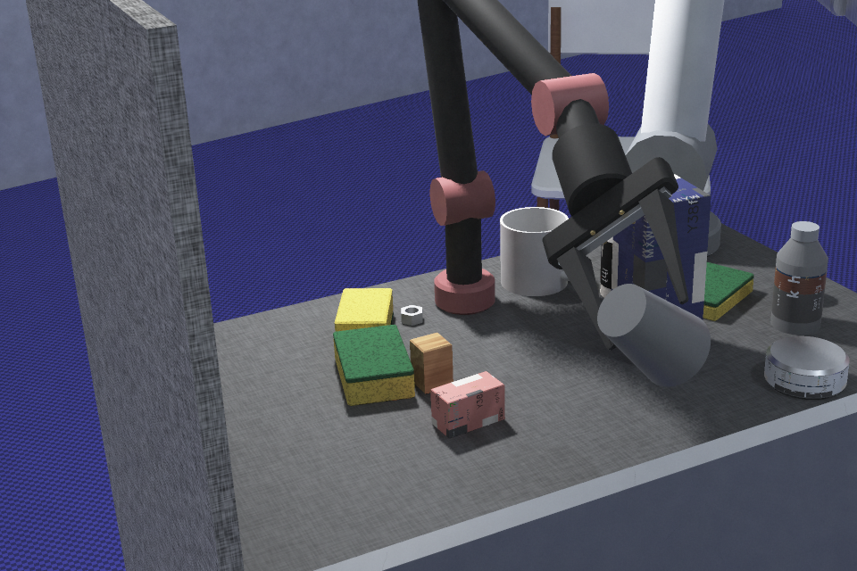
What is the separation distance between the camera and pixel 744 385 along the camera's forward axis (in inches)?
51.77

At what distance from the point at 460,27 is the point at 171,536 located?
4539mm

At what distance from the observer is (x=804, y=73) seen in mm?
5510

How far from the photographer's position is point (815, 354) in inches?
51.16

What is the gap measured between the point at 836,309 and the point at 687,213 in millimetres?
294

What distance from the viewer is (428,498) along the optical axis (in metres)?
1.149

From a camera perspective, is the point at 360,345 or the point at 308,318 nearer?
the point at 360,345

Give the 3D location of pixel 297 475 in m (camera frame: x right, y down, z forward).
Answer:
(-0.127, 0.184, 1.192)

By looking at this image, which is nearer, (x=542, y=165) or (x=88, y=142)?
(x=88, y=142)

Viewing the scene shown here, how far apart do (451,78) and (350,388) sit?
384 millimetres

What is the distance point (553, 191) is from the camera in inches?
119.82

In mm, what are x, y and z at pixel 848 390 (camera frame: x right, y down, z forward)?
(444, 111, 1299)

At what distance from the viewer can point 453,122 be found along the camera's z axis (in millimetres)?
1427

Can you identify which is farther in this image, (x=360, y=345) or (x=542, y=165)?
(x=542, y=165)

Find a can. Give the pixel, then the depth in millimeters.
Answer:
(806, 368), 1275 millimeters

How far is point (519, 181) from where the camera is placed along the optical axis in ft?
14.435

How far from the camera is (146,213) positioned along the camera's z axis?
36.66 inches

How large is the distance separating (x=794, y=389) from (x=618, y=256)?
0.774ft
